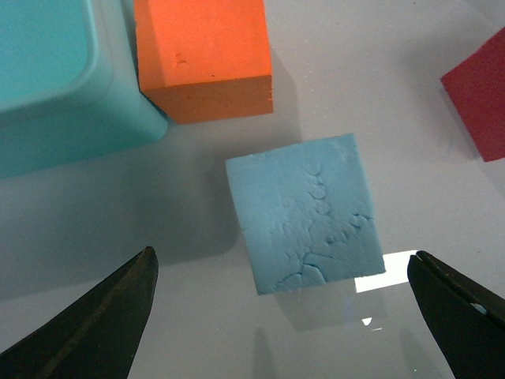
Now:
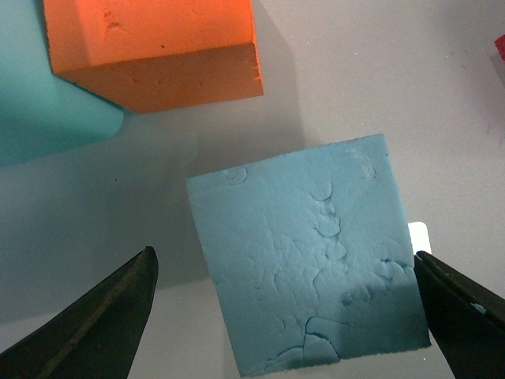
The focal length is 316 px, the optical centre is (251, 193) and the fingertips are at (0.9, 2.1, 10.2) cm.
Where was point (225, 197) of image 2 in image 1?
[251, 172]
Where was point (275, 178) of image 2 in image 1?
[284, 160]
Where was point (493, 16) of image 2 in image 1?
[439, 61]
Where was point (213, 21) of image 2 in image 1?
[246, 61]
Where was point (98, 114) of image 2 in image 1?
[155, 122]
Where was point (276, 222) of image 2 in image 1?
[284, 188]
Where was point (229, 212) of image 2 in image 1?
[253, 182]
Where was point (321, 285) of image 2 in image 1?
[313, 231]
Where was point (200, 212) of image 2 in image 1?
[234, 181]
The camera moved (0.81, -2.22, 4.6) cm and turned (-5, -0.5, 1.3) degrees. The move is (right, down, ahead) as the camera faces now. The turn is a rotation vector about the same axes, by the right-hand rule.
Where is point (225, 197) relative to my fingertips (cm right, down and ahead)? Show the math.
In image 1: (251, 172)
Lens distortion: small
With the camera's turn undone = (251, 172) rotated by (5, 0.5, -1.3) degrees = (253, 144)
Disparity in y = 144 − 197 = -53 px
Pixels from centre = 144 − 193 = -49 px
Depth = (focal length × move down − pixels from centre × move ahead) ÷ disparity = (316 × (-2.22) − (-49) × 4.6) ÷ (-53) = (-701.52 − (-225.4)) ÷ (-53) = -476.12 ÷ (-53) = 9.0 cm
Right of the camera = (x − centre x) × depth ÷ focal length = (225 − 251) × 9.0 ÷ 316 = -0.7 cm
Down from the camera = (y − centre y) × depth ÷ focal length = (197 − 193) × 9.0 ÷ 316 = 0.1 cm
From the fingertips = (right, down, depth) − fingertips = (-0.7, 0.1, 9.0) − (0.9, 2.1, 10.2) = (-1.6, -2.0, -1.2) cm
Between the fingers? no
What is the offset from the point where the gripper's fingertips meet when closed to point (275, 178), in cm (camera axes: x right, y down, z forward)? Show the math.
In image 1: (284, 160)
Lens distortion: small
With the camera's turn undone = (284, 160) rotated by (5, 0.5, -1.3) degrees = (286, 131)
Disparity in y = 131 − 178 = -47 px
Pixels from centre = 131 − 193 = -62 px
Depth = (focal length × move down − pixels from centre × move ahead) ÷ disparity = (316 × (-2.22) − (-62) × 4.6) ÷ (-47) = (-701.52 − (-285.2)) ÷ (-47) = -416.32 ÷ (-47) = 8.9 cm
Right of the camera = (x − centre x) × depth ÷ focal length = (275 − 251) × 8.9 ÷ 316 = 0.7 cm
Down from the camera = (y − centre y) × depth ÷ focal length = (178 − 193) × 8.9 ÷ 316 = -0.4 cm
From the fingertips = (right, down, depth) − fingertips = (0.7, -0.4, 8.9) − (0.9, 2.1, 10.2) = (-0.2, -2.5, -1.3) cm
Between the fingers? no
